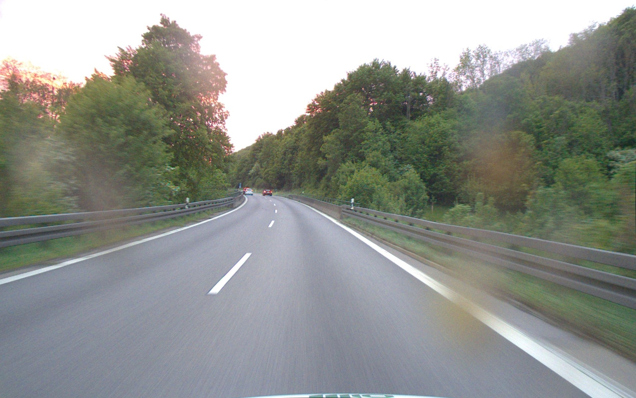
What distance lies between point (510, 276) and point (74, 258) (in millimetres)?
10240

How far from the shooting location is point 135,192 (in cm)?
2529

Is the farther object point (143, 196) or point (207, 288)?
point (143, 196)

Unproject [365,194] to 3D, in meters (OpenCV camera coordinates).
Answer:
(5.31, -0.12, 66.72)

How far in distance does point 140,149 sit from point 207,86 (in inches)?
1264

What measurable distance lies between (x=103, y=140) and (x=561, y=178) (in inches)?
1887

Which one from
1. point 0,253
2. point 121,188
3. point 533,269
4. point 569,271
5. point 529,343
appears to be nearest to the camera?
point 529,343

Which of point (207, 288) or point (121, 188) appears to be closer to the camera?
point (207, 288)

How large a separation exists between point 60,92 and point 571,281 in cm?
7761

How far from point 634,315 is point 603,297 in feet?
1.58

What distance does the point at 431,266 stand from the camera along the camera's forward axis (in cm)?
1254

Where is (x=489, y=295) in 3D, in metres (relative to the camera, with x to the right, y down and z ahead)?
(2.73, 1.55, 8.78)

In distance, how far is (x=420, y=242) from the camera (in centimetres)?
1541

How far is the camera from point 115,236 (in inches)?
700

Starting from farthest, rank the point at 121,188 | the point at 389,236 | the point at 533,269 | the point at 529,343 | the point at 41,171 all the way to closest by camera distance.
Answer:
the point at 121,188
the point at 41,171
the point at 389,236
the point at 533,269
the point at 529,343

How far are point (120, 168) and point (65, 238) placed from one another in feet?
39.1

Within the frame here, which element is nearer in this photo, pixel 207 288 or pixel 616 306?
pixel 616 306

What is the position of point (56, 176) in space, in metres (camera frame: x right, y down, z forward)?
(-12.36, -0.84, 24.78)

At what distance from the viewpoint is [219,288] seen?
9.02 metres

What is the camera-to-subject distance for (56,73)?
259ft

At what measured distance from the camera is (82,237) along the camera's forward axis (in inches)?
604

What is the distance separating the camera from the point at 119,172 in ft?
81.9

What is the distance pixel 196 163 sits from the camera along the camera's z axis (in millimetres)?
57123
